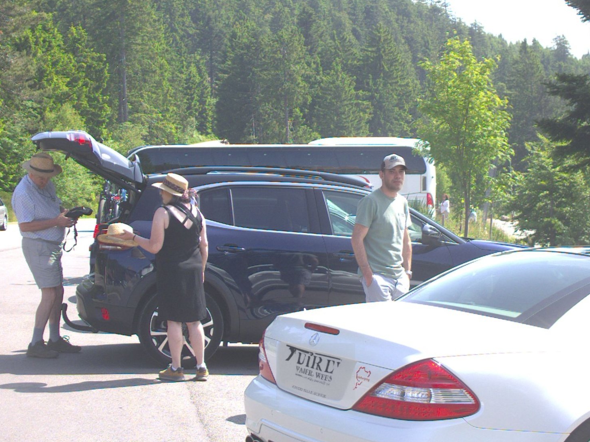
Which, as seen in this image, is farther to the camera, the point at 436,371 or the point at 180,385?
the point at 180,385

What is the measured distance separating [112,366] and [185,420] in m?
2.51

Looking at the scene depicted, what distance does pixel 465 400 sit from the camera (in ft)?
17.8

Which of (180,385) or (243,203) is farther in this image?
(243,203)

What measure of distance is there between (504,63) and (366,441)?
22.3 m

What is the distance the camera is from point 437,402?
537cm

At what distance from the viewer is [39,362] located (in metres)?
11.7

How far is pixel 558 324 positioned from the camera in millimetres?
5689

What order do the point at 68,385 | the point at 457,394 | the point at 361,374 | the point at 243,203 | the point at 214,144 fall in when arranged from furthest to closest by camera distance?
the point at 214,144
the point at 243,203
the point at 68,385
the point at 361,374
the point at 457,394

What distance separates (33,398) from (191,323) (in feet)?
4.46

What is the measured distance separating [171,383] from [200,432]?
1897mm

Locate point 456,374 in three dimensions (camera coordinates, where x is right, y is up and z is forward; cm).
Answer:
(63, -60, 542)

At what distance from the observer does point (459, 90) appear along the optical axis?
2717cm

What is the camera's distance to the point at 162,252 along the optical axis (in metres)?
10.4

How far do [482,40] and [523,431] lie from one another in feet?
73.0

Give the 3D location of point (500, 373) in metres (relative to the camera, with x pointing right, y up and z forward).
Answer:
(0.81, -0.60, 5.44)

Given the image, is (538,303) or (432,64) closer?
(538,303)

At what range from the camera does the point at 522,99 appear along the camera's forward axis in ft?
89.7

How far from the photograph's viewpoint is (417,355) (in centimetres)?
546

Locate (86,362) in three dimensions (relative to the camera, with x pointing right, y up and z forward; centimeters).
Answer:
(-177, -120, 1168)

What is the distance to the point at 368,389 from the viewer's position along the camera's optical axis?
565 centimetres

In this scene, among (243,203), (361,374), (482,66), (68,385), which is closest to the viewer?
(361,374)

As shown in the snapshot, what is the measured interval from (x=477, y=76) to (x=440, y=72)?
2.39ft
